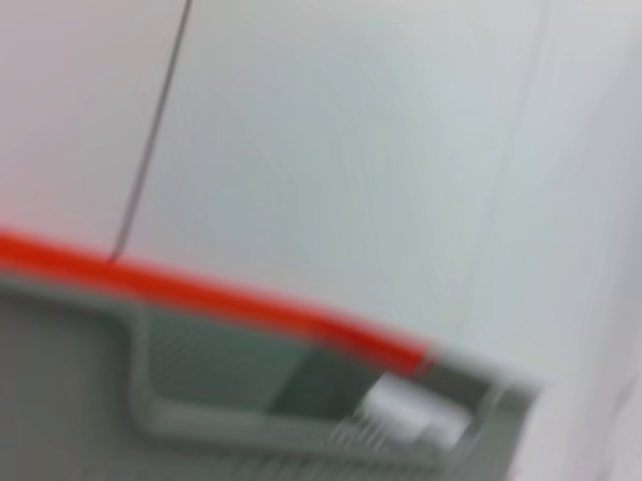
I need to know which is nearer the camera, the point at 98,456 or the point at 214,128. the point at 98,456
Not the pixel distance, the real one: how far is the point at 70,121 from the point at 639,137? 74.6cm
How far into the scene is the point at 45,223, counting from the camera? 45.1cm
What distance separates the point at 70,121 from the camera? 45.2cm
Am I right that the point at 319,415 is closer to the camera than the point at 639,137, or not? yes
